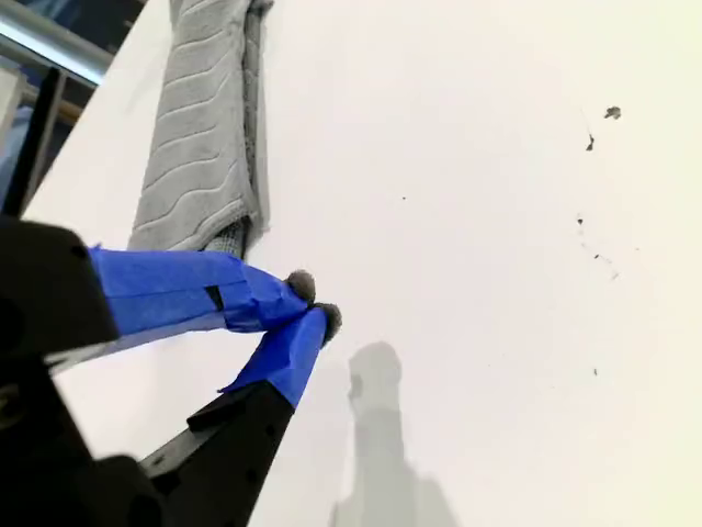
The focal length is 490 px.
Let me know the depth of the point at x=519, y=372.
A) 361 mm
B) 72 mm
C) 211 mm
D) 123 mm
D
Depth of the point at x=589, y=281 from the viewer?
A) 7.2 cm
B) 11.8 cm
B
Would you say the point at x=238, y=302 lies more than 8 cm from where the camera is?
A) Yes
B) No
A
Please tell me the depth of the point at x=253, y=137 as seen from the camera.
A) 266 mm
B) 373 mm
A
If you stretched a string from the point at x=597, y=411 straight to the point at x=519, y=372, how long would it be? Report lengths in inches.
0.8 in
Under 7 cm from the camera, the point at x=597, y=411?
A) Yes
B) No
B
